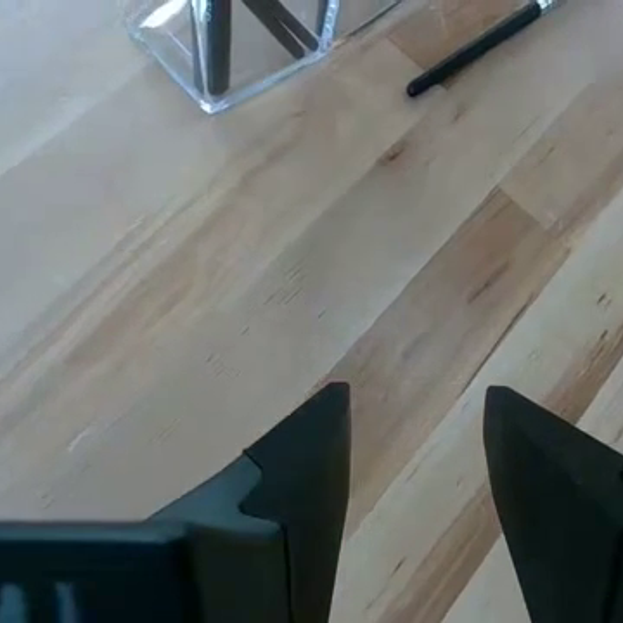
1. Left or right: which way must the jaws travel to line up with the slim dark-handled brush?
Right, I think.
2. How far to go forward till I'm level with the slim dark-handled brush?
185 mm ahead.
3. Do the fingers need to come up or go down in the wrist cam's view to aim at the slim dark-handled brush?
Camera frame says up.
